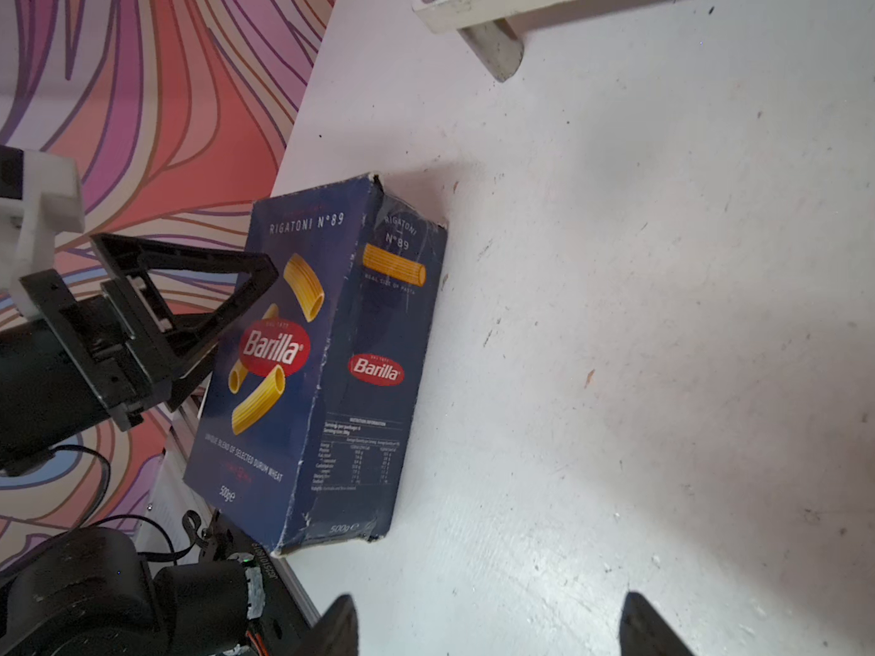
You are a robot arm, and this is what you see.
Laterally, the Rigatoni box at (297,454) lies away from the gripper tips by 9.3 cm left.
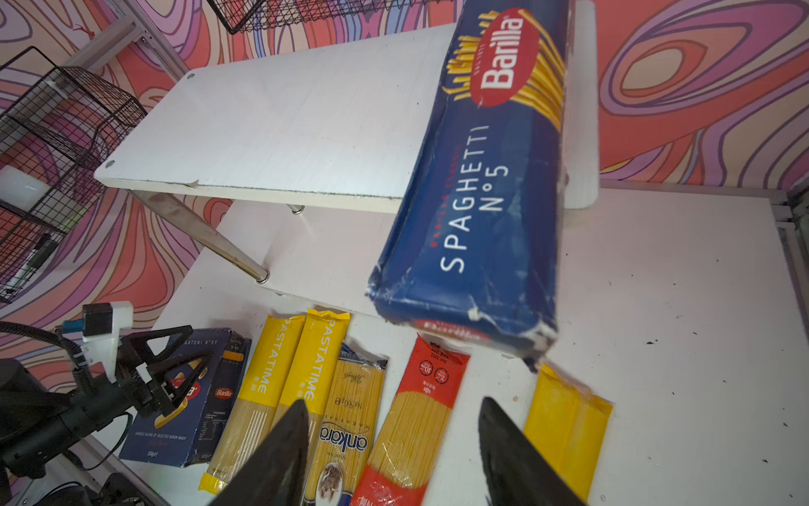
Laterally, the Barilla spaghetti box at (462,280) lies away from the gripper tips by 2.7 cm right.
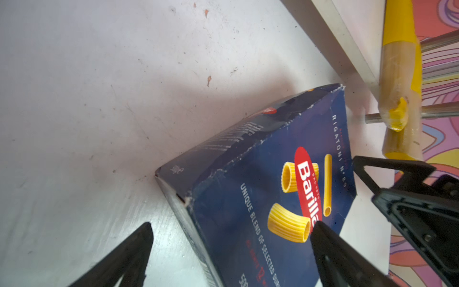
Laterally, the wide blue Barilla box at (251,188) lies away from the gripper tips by 1.4 cm right.
